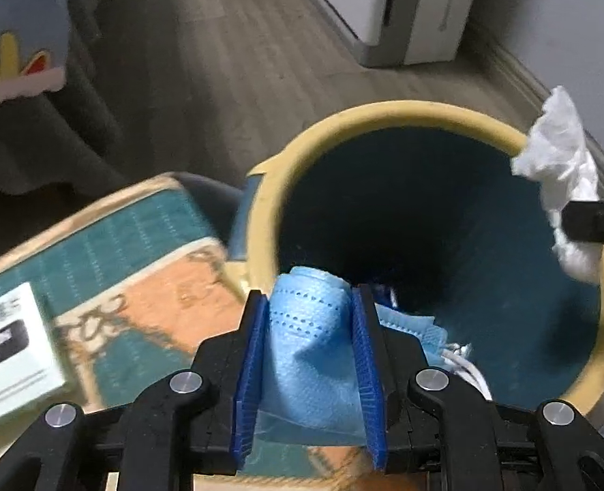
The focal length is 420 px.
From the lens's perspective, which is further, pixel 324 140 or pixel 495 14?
pixel 495 14

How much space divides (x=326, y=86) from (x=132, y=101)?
0.360 m

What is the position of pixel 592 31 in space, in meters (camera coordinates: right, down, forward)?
(0.486, -0.343, 0.507)

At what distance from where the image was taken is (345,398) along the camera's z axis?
0.104 meters

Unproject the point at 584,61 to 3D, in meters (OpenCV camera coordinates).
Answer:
(0.487, -0.303, 0.549)

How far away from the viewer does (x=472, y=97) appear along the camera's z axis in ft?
2.456

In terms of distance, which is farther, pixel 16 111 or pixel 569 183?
pixel 16 111

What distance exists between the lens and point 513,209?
328mm

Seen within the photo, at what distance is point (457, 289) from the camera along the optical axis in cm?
43.8

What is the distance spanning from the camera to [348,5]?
745 millimetres

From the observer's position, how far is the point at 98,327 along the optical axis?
0.231 metres

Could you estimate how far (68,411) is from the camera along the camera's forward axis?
66 mm

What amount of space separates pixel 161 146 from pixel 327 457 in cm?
55.8

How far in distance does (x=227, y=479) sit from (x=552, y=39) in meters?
0.807

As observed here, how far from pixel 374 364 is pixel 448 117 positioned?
27.2cm

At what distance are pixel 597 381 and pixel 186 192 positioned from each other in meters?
0.300

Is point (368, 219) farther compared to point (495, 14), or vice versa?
point (495, 14)

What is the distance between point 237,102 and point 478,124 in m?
0.489

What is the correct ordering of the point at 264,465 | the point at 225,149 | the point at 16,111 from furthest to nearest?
the point at 225,149 > the point at 16,111 > the point at 264,465

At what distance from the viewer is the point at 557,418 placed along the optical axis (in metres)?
0.063

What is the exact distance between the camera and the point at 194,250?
26.0cm

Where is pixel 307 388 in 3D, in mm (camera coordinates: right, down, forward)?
(1, 36, 101)

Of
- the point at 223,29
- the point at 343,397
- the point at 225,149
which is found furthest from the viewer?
the point at 223,29
